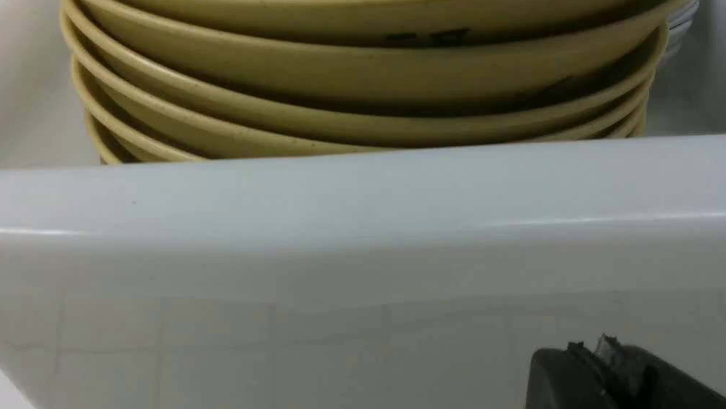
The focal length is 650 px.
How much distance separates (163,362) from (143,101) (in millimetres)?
75

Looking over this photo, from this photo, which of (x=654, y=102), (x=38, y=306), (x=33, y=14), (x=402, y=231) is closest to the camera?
(x=402, y=231)

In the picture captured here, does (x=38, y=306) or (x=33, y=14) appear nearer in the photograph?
(x=38, y=306)

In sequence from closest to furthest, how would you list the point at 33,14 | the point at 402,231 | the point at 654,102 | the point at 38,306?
1. the point at 402,231
2. the point at 38,306
3. the point at 33,14
4. the point at 654,102

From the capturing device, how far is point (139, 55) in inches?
7.03

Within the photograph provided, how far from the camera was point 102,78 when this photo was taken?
18.8 cm

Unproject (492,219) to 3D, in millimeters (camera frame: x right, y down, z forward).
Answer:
(24, 3, 124)

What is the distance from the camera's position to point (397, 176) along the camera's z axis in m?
0.134

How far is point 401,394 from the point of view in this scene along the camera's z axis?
198mm

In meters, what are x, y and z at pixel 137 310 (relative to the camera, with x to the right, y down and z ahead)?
(-0.059, 0.028, 0.168)

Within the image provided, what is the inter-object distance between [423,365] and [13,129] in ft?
0.481

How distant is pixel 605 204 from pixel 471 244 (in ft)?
0.087

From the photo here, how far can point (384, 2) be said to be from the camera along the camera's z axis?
15.5cm

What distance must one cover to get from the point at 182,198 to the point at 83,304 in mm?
57

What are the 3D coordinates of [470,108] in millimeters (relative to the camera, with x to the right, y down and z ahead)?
(29, -25, 177)

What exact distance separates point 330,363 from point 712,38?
35.4cm

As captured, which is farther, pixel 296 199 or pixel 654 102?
pixel 654 102

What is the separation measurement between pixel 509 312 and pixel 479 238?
0.166ft

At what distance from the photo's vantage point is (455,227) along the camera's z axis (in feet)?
0.404

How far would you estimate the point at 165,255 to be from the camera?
12.5 cm

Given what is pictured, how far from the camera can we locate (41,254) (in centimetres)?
12.7

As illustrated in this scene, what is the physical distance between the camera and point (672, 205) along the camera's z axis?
12.5 cm

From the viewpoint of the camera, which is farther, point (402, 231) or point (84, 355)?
point (84, 355)
